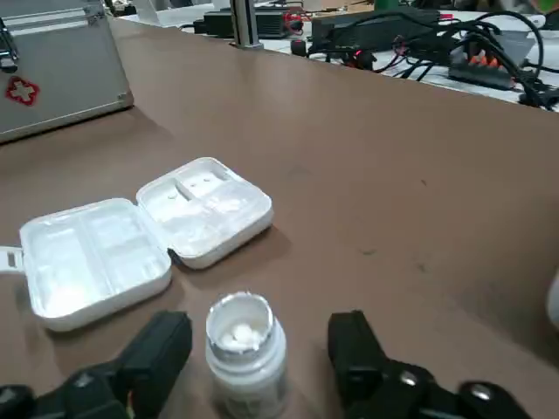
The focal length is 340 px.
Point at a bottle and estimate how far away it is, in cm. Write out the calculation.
Location: (245, 336)
Endpoints: (206, 355), (286, 355)
Size in pixels = 286 - 206 = 80 px
Actual size ≈ 3.0 cm
Depth = focal length × actual size / size in pixels = 340 × 3.0 / 80 = 12.8 cm
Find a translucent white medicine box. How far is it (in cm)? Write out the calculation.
Location: (92, 259)
Endpoints: (28, 285), (256, 187)
Size in pixels = √((256 - 28)² + (285 - 187)²) = 248 px
Actual size ≈ 15.2 cm
Depth = focal length × actual size / size in pixels = 340 × 15.2 / 248 = 20.8 cm
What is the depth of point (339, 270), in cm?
21.6
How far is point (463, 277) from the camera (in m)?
0.20
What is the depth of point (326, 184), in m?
0.30
